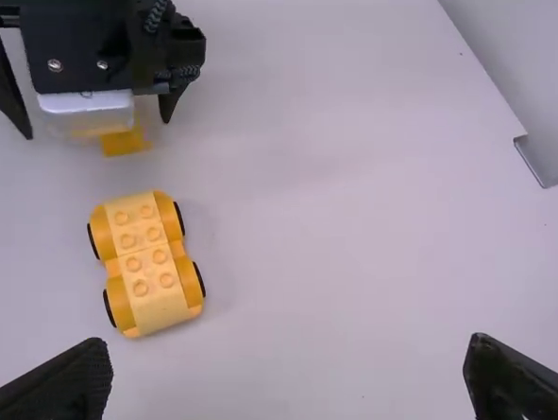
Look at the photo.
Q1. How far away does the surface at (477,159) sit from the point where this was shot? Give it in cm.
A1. 38.4

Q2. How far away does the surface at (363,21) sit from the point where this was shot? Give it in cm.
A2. 43.4

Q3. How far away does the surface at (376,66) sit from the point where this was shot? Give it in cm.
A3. 40.7

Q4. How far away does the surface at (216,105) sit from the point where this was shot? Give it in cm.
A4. 33.8

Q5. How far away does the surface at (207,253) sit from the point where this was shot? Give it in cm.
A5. 28.0

